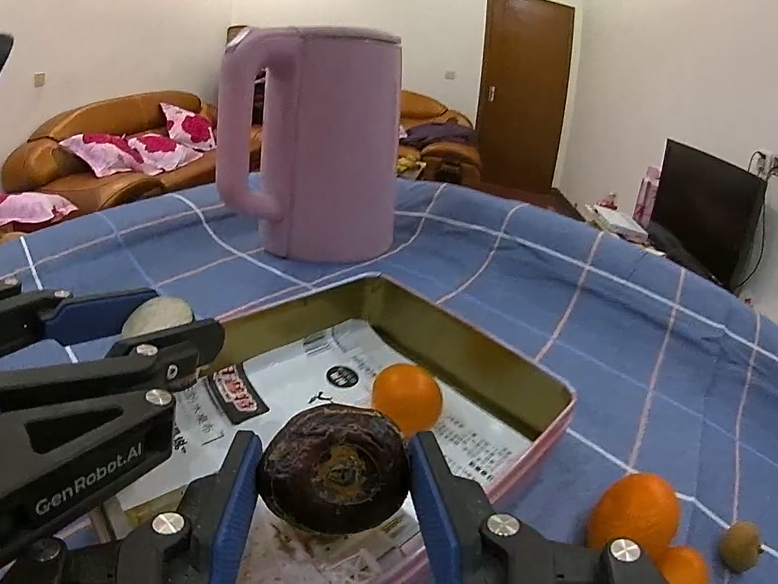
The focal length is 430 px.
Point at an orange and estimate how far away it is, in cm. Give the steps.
Position in the image: (407, 397)
Edge pixels: (380, 372), (436, 422)
Apparent size = sqrt((436 - 380)**2 + (422 - 372)**2) = 75 px
Actual size ~ 3.8 cm
Depth = focal length * actual size / apparent size = 430 * 3.8 / 75 = 21.8 cm
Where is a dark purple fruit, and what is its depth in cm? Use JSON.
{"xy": [335, 474], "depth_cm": 10.7}
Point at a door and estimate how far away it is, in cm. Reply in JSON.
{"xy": [528, 87], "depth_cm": 331.6}
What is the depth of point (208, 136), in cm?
282.2
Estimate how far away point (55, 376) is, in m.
0.092
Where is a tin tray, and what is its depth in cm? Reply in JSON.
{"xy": [472, 335], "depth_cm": 22.2}
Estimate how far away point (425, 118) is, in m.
3.410
